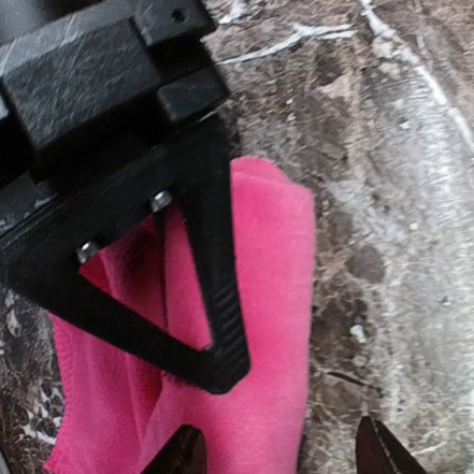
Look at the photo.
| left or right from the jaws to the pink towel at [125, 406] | Left |
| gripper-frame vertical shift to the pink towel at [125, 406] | 4 centimeters down |
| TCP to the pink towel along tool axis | 4 centimeters |
